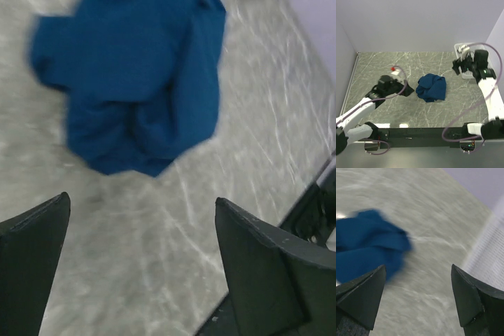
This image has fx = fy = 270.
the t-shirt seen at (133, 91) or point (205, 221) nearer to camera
The t-shirt seen at (133, 91).
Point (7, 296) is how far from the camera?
8.5 cm.
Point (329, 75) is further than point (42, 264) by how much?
50.8 cm.
